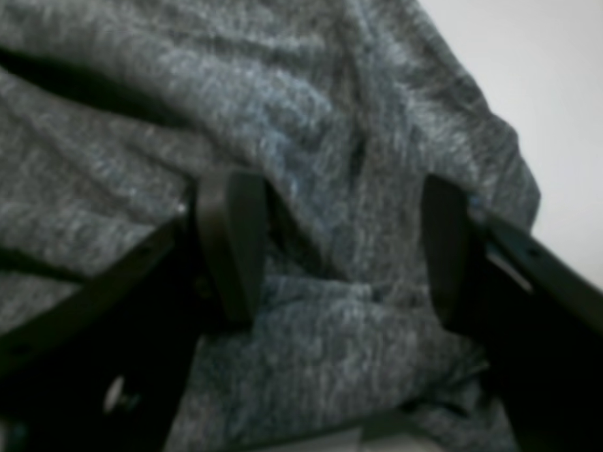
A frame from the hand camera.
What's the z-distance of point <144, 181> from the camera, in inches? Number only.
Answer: 4.4
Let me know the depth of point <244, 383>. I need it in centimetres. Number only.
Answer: 8.9
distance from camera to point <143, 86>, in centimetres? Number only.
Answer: 11.3
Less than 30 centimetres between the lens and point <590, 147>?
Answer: Yes
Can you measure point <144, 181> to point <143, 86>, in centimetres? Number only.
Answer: 2.9
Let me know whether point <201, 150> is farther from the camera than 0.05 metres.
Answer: Yes
